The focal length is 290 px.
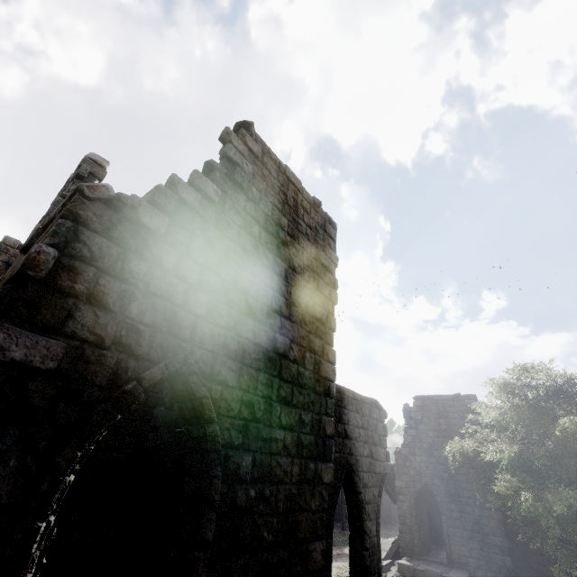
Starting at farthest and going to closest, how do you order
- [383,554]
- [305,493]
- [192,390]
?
[383,554] → [305,493] → [192,390]

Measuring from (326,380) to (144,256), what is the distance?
4744 mm

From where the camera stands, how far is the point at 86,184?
354 centimetres

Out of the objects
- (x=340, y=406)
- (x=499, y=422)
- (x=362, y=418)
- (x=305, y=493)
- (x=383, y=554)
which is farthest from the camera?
(x=383, y=554)

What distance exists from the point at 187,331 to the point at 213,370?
28.4 inches

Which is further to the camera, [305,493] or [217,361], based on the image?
[305,493]

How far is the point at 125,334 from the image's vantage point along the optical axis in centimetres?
350

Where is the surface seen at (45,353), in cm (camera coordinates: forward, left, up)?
(284, 239, -64)

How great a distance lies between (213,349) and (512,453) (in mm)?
14111

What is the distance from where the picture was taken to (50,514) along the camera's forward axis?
8.84 feet

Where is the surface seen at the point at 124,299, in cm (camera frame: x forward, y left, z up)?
(359, 203, -14)

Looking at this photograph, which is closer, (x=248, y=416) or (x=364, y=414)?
(x=248, y=416)

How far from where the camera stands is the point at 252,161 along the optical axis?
6504 mm

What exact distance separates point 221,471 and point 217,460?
0.15 metres

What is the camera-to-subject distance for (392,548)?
19.2m

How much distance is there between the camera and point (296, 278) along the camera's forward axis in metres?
6.75

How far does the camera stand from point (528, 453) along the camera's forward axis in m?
12.4

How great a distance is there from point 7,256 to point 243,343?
14.1 meters

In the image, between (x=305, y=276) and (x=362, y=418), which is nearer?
(x=305, y=276)

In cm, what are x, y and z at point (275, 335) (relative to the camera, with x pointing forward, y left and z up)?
(558, 25, -92)

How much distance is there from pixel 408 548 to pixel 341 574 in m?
5.49

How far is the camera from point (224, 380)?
4461 millimetres

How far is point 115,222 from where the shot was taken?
12.2ft
